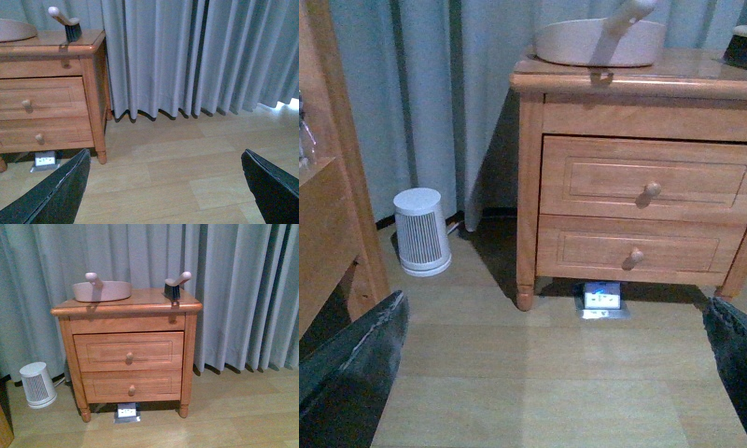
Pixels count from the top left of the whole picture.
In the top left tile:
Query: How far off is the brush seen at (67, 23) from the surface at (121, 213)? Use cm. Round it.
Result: 68
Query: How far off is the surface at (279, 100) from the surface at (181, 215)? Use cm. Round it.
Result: 103
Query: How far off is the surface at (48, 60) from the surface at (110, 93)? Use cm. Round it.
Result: 46
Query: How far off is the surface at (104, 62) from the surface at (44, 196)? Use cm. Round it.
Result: 90
